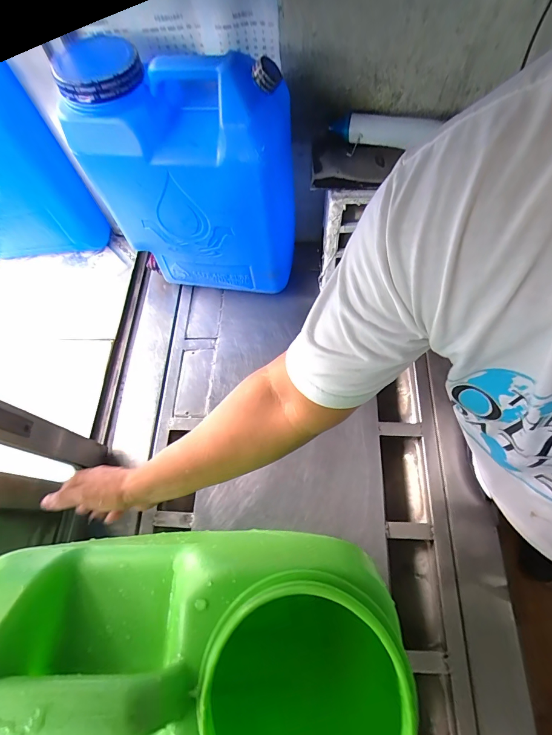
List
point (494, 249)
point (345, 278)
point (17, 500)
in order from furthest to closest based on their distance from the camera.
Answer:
point (17, 500) → point (345, 278) → point (494, 249)

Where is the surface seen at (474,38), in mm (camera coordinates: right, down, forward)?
(293, -485, 530)

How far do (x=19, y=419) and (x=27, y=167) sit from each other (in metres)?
0.569

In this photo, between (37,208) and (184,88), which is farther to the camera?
(37,208)

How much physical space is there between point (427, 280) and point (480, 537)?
0.594 metres

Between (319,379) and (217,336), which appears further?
(217,336)

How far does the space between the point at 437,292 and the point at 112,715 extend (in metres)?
0.303

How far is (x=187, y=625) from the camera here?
23.8cm

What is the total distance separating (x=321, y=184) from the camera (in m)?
0.614

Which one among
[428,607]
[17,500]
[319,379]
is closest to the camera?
[319,379]

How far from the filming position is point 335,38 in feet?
1.704

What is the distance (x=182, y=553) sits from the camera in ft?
0.950

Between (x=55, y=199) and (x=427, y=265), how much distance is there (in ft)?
2.936

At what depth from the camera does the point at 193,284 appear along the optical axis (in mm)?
842

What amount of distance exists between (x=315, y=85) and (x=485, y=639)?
916 mm

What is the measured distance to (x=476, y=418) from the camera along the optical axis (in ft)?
1.084

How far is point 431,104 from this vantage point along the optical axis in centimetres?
60.8

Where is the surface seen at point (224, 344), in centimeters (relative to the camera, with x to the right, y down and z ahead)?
(-11.2, -5.1, 79.1)

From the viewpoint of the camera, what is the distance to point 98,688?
20.3 centimetres

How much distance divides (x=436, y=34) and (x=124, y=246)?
77.7 cm

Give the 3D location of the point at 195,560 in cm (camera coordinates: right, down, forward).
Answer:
(-6.2, 14.8, 27.6)

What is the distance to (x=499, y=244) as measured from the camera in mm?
195

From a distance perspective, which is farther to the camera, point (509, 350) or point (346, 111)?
point (346, 111)
